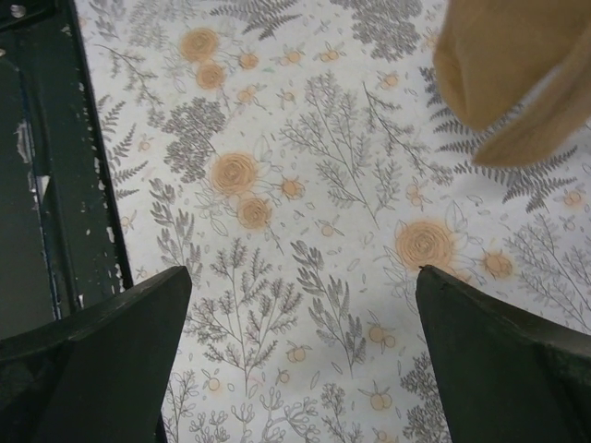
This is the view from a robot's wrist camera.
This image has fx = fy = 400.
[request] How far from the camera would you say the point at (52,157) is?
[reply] 38.4 cm
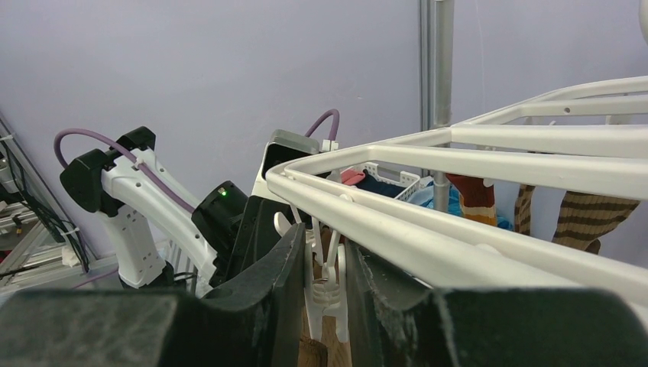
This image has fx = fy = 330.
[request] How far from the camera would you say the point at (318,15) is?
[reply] 78.2 cm
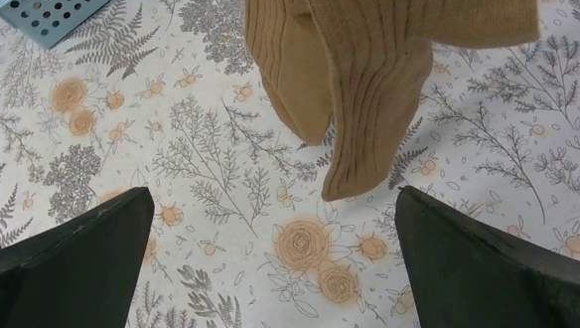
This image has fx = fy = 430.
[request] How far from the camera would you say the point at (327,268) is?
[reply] 34.6 cm
